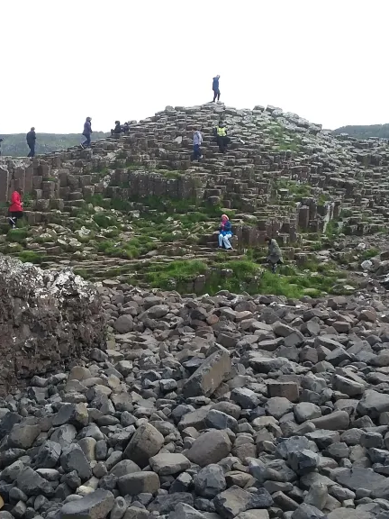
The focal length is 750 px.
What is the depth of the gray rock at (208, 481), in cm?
534.0
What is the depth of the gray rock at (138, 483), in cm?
547.7
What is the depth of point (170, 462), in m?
5.633
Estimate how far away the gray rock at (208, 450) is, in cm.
578.5
